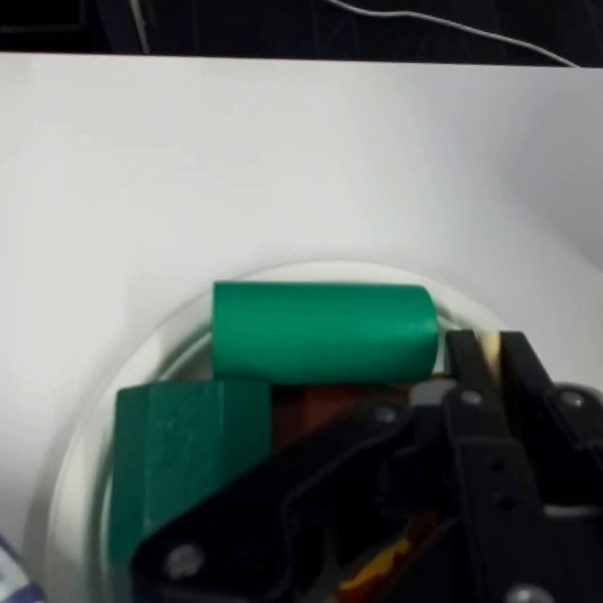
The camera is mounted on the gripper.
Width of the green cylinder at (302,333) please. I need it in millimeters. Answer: 28 mm.
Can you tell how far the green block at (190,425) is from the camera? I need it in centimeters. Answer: 14.7 cm.
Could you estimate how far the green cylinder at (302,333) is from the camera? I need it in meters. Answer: 0.164 m.
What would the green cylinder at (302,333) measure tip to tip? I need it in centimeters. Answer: 6.0 cm.
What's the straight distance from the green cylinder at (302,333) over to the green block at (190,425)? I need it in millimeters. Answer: 37 mm.
